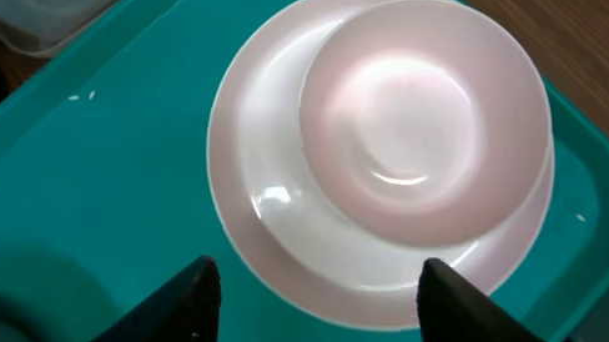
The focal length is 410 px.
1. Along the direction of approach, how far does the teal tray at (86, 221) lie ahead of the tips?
11.6 centimeters.
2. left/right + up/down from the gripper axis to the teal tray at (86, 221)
13.4 centimeters to the left / 7.3 centimeters down.
